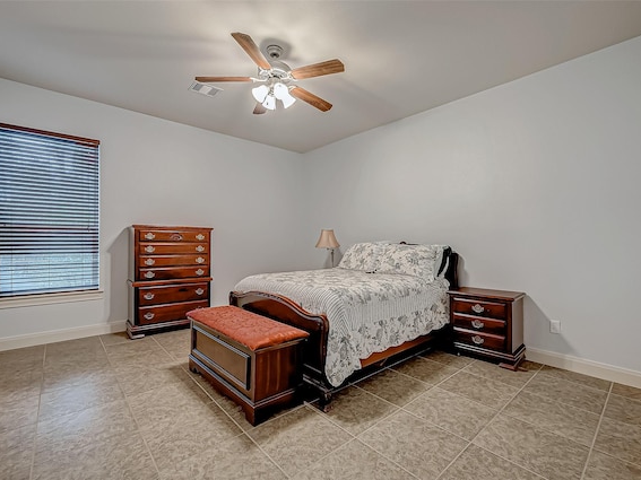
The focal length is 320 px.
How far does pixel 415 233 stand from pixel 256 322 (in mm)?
2527

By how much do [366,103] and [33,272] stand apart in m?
4.13

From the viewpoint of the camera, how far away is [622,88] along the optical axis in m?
2.73

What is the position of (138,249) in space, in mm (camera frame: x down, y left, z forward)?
(104, 2108, 3540)

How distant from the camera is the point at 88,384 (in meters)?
2.39

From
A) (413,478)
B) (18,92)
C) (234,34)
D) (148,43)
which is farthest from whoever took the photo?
(18,92)

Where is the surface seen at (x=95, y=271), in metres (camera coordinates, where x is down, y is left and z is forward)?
(0.38, 2.68, 3.62)

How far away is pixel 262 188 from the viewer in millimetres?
5238

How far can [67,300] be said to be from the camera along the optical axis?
11.1 feet

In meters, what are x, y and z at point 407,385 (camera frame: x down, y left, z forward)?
(1.16, -0.69, 2.56)

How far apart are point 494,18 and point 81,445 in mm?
3836

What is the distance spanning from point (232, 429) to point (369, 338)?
1.17 meters

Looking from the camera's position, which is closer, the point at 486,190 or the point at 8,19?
the point at 8,19

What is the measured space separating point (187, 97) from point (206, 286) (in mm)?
2289

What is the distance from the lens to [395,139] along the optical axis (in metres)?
4.33

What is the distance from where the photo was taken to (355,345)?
235 cm

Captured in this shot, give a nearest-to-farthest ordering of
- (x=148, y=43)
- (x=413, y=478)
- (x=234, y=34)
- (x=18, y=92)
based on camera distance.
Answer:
1. (x=413, y=478)
2. (x=234, y=34)
3. (x=148, y=43)
4. (x=18, y=92)

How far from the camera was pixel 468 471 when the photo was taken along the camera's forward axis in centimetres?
163

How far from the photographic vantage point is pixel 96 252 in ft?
11.9

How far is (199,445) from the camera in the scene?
174 centimetres

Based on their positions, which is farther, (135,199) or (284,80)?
(135,199)

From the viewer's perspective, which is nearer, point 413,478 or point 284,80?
point 413,478

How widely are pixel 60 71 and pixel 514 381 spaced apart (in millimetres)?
4959
